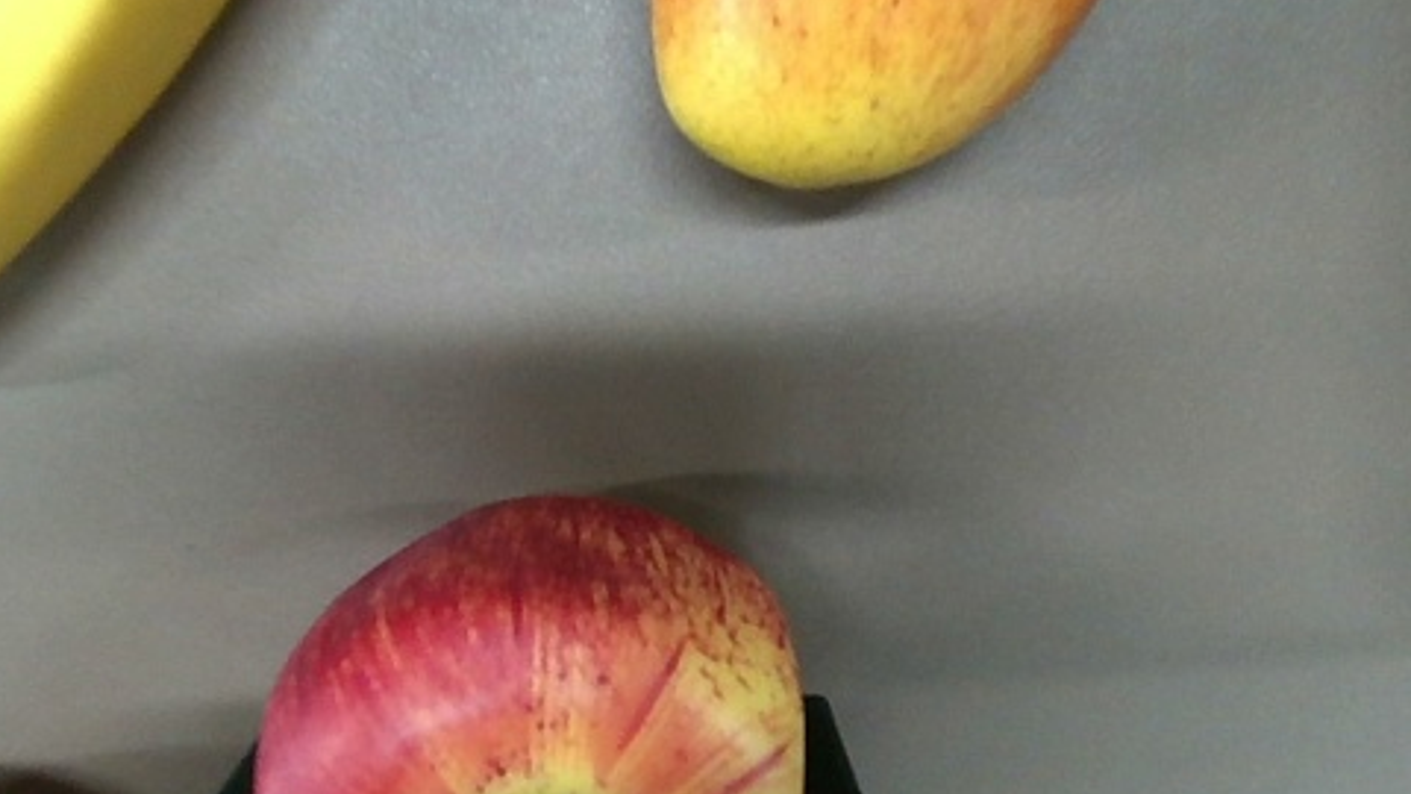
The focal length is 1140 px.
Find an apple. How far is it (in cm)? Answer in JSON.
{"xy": [530, 771], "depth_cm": 12.2}
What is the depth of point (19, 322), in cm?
17.1
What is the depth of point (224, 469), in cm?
17.5
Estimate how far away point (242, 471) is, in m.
0.17
